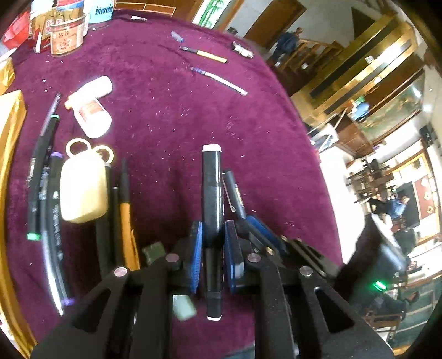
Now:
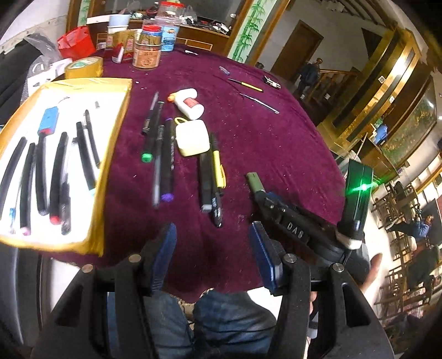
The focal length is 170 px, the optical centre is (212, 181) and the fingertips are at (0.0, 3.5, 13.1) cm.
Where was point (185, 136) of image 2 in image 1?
[71, 192]
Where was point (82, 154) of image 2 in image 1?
out of view
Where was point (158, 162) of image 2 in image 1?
[46, 244]
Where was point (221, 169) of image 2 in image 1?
[132, 240]
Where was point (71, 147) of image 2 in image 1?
out of view
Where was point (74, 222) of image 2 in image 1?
out of view
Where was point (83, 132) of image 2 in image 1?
out of view
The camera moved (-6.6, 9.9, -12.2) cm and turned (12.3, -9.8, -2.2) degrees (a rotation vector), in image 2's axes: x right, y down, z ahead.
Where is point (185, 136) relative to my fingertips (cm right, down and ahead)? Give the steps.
Same point in image 1: (71, 192)
Lens distortion: noticeable, but triangulation still works here
Without the rotation = (71, 192) rotated by (-12.3, 9.8, 2.2) degrees = (110, 222)
Shift in y = 222 - 136 = 86 px
Pixels from centre = 222 - 181 = 41 px
Depth = (focal length * move down - pixels from centre * move ahead) / shift = (170 * 9.9 - 41 * (-12.2)) / 86 = (1683 - (-500.2)) / 86 = 2183.2 / 86 = 25.4 cm
Right of the camera ≈ -4.1 cm
Down from the camera ≈ -6.9 cm
From the fingertips = (right, down, depth) - fingertips = (-4.1, -6.9, 25.4) - (0.0, 3.5, 13.1) = (-4.1, -10.4, 12.3) cm
Is that point where the fingertips would close? no
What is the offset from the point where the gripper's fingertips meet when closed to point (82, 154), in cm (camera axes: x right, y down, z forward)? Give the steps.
Same point in image 1: out of view, so can't triangulate
Estimated depth ≈ 17.3 cm
Right of the camera ≈ -17.1 cm
Down from the camera ≈ -3.6 cm
From the fingertips = (right, down, depth) - fingertips = (-17.1, -3.6, 17.3) - (0.0, 3.5, 13.1) = (-17.1, -7.1, 4.2) cm
Is that point where the fingertips would close? no
